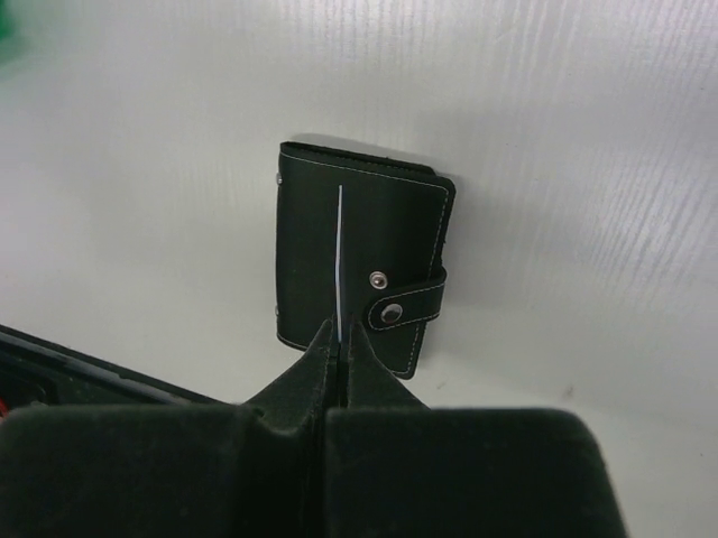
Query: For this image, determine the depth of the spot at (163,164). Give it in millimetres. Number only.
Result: 233
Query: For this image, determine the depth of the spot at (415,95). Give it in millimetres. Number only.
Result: 176
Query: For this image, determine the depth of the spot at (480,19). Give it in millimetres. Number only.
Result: 157
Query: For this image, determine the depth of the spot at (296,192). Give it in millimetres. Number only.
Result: 198
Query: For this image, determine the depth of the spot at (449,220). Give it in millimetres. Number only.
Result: 183
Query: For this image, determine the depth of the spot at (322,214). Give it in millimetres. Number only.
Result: 199
